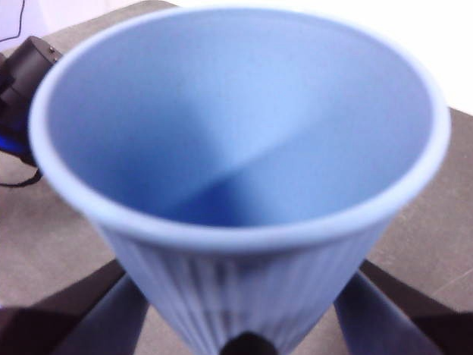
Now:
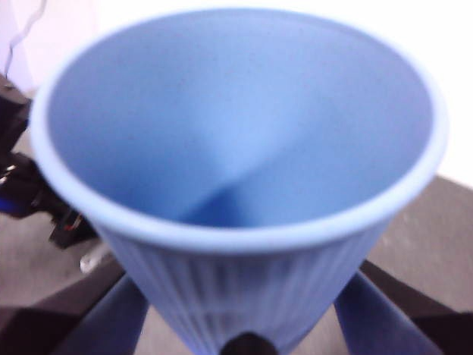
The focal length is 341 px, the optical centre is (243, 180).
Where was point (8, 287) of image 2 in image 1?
[36, 225]
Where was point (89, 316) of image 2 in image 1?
on the gripper
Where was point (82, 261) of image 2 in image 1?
hidden
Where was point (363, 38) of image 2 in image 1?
moved
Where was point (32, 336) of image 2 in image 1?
on the gripper
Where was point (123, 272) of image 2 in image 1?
on the gripper
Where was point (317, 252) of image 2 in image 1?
on the gripper
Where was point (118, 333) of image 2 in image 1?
on the gripper
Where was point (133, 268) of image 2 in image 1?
on the gripper
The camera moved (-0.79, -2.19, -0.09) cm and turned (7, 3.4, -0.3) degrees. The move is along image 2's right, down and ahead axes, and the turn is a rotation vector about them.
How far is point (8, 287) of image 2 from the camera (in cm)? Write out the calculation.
Same point in image 1: (36, 225)
Lens distortion: small
Without the rotation = (36, 225) rotated by (-7, -3.4, 0.3) degrees = (1, 270)
Disparity in y = 270 - 287 = -17 px
Pixels from centre = 270 - 180 = 90 px
Depth = (focal length * move down - pixels from centre * move ahead) / disparity = (341 * (-2.19) - 90 * (-0.09)) / (-17) = (-746.79 - (-8.1)) / (-17) = -738.69 / (-17) = 43.5 cm
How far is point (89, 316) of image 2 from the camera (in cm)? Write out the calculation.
Same point in image 1: it moves with the camera, so can't triangulate
Depth by eye: about 7.8 cm
